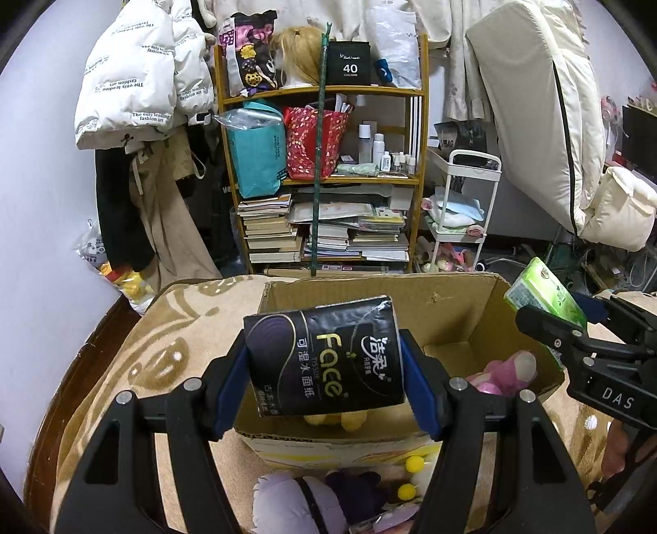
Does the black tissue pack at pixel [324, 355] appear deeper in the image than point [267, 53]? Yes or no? no
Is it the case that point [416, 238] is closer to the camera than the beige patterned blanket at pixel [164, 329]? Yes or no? no
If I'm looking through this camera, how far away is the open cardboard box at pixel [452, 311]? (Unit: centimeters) 25.4 centimeters
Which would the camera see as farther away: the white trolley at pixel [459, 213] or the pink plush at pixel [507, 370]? the white trolley
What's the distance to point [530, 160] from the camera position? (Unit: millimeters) 570 millimeters
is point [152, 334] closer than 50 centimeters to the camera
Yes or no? yes
